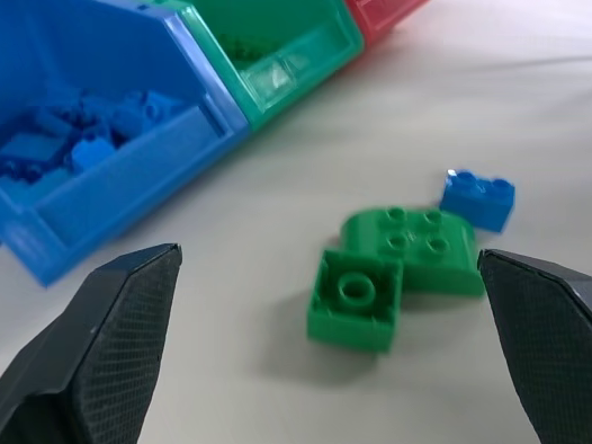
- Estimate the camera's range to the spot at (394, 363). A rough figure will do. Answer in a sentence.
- Seen from the camera, the spot at (394, 363) lies at a depth of 17 centimetres.
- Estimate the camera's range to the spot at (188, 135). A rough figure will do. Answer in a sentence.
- Seen from the camera, the spot at (188, 135) lies at a depth of 21 centimetres.
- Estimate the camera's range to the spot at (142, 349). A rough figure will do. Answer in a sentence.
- Seen from the camera, the spot at (142, 349) lies at a depth of 8 centimetres.
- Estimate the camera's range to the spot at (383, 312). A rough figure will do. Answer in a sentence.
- Seen from the camera, the spot at (383, 312) lies at a depth of 17 centimetres.
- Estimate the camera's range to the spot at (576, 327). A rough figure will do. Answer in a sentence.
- Seen from the camera, the spot at (576, 327) lies at a depth of 7 centimetres.
